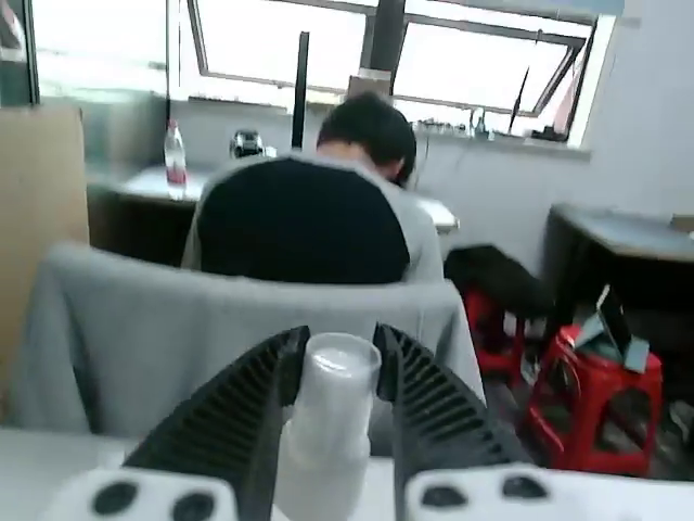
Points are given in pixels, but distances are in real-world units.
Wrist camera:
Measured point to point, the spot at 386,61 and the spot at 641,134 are 1.4 meters apart.
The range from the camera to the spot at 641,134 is 2.6 meters.
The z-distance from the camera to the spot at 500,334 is 2.3 meters.
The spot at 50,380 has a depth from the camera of 0.6 meters.
